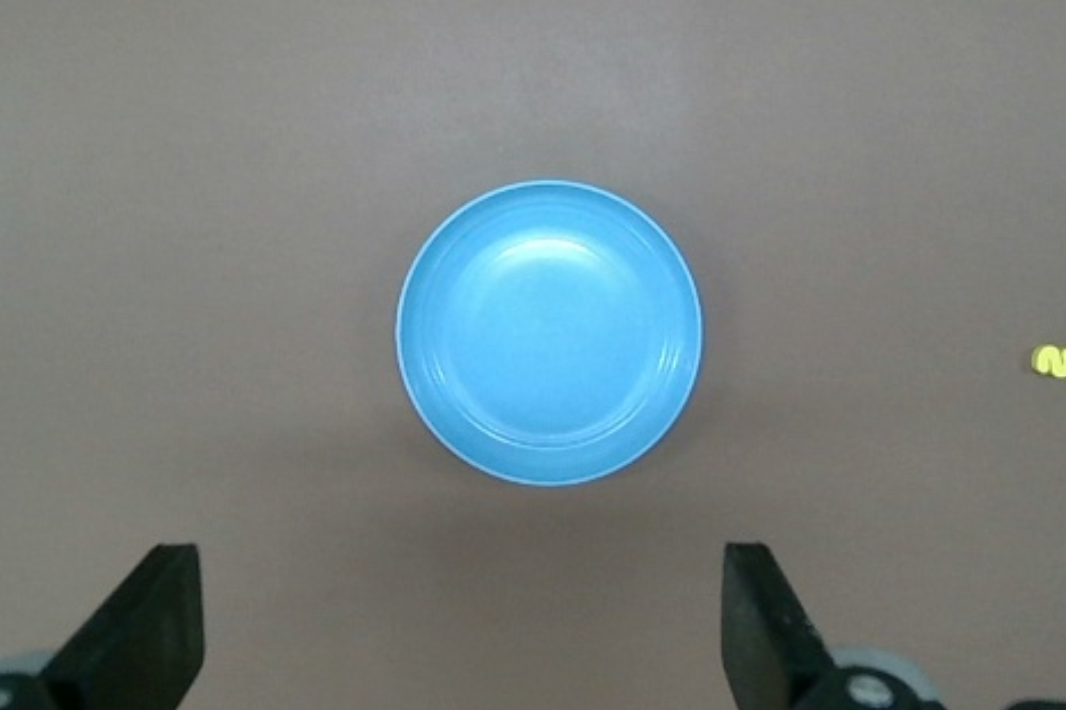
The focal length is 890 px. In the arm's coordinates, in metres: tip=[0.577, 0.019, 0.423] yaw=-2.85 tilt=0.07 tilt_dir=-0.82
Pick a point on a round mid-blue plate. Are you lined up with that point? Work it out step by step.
Round mid-blue plate: at (551, 309)
Where the gripper would land: (525, 304)
Gap right in the image ≈ 0.017 m
Gap up in the image ≈ -0.004 m
Image right, in the arm's axes = (cos(yaw), sin(yaw)) = (cos(-2.85), sin(-2.85)) = (-0.958, -0.287)
Image up, in the arm's axes = (-sin(yaw), cos(yaw)) = (0.287, -0.958)
Move = gap right × image right + gap up × image up = 0.017 × (-0.958, -0.287) + (-0.004) × (0.287, -0.958) = (-0.017, -0.001) m
Goal = tip + move = (0.577, 0.019) + (-0.017, -0.001) = (0.560, 0.018) m
Distance to move = √((-0.017)² + (-0.001)²) = 0.017 m
Lined up (within 0.02 m)? 0.017 < 0.02, so yes
